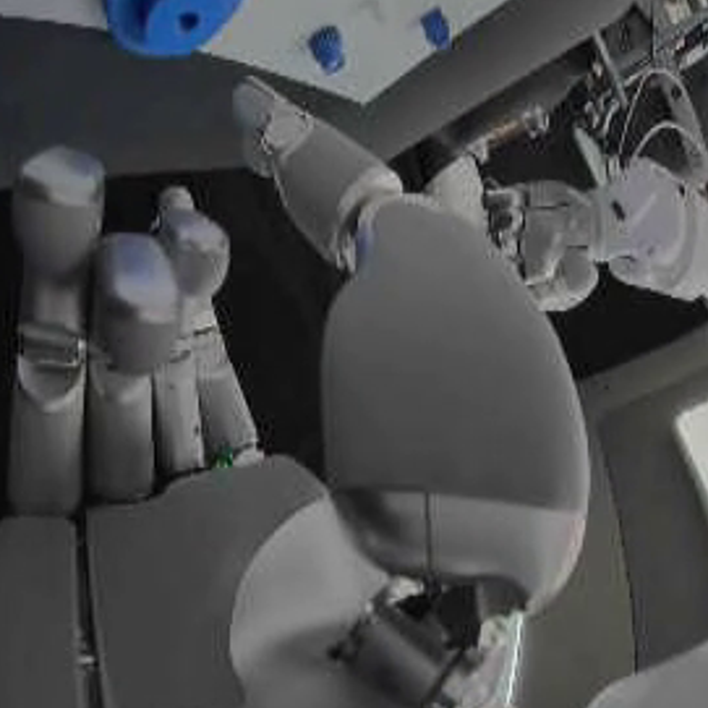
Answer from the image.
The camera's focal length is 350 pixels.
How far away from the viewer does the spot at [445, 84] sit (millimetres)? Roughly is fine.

441 millimetres

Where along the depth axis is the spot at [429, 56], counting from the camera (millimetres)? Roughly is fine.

318 millimetres

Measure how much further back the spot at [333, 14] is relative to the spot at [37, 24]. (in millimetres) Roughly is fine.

101 millimetres

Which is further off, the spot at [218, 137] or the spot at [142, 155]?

The spot at [218, 137]

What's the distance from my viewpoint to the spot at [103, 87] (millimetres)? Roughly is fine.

131 millimetres

